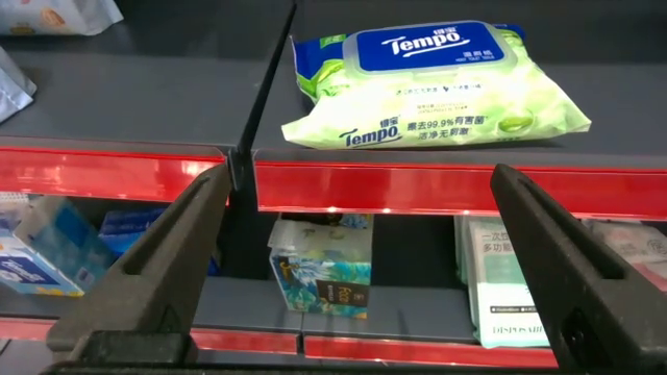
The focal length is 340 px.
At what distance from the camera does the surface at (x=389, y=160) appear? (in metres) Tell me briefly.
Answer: The distance between the lens and the surface at (x=389, y=160) is 0.238m.
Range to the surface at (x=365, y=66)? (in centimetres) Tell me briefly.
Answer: Relative to the camera, the surface at (x=365, y=66) sits at a depth of 23.7cm.
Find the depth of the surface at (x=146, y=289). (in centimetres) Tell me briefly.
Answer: The depth of the surface at (x=146, y=289) is 7.4cm.
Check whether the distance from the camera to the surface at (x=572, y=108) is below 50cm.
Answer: yes
